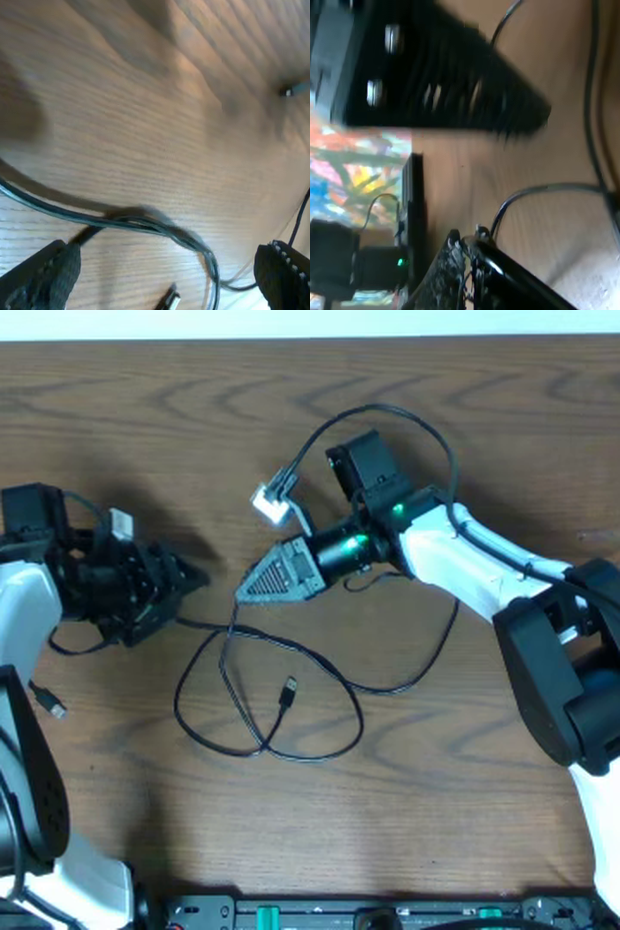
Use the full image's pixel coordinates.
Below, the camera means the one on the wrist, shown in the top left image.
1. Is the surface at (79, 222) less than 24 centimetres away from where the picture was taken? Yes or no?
Yes
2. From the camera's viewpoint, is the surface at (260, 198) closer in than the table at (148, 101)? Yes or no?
No
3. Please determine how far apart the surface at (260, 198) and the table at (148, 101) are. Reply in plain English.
It's about 17.9 centimetres.
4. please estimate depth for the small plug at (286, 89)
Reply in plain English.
The camera is 22.9 centimetres from the small plug at (286, 89).
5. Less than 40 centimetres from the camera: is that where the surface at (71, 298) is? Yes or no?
Yes
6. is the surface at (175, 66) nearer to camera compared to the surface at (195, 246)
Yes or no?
Yes
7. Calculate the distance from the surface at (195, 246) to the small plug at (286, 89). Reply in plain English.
My estimate is 14.7 centimetres.
